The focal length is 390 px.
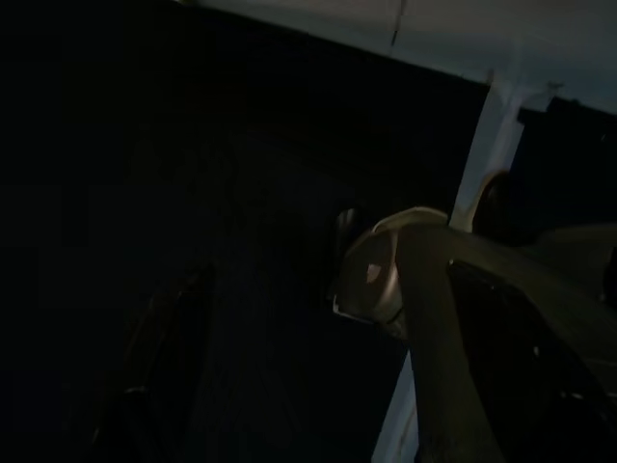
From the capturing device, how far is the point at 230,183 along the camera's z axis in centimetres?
58.1

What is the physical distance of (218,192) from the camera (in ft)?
1.91

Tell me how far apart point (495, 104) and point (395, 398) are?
52.1 cm

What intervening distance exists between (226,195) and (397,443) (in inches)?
21.44

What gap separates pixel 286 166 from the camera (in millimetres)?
585

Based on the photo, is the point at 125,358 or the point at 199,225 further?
the point at 199,225

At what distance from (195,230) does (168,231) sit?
0.130 feet

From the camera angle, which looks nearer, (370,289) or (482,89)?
(370,289)

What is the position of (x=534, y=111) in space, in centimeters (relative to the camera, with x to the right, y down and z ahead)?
(34.9, -18.4, 61.4)

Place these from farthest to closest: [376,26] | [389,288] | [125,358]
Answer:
1. [376,26]
2. [389,288]
3. [125,358]

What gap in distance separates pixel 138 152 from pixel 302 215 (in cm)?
25.3

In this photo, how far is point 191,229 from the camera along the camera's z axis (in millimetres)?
586

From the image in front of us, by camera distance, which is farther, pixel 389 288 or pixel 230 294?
pixel 230 294

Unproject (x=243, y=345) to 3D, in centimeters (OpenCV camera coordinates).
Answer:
(-10.9, 18.6, 62.3)

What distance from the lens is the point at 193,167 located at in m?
0.57

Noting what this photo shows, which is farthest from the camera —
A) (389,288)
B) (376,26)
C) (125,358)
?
(376,26)

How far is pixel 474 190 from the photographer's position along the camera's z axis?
2.050 ft

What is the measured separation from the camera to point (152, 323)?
0.08 metres

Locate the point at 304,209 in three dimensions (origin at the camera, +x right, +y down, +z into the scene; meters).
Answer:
(-0.012, -0.029, 0.598)

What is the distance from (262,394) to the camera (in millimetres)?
642

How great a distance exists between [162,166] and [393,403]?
0.56 meters

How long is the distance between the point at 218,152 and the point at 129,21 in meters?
0.21

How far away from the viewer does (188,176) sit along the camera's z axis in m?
0.57
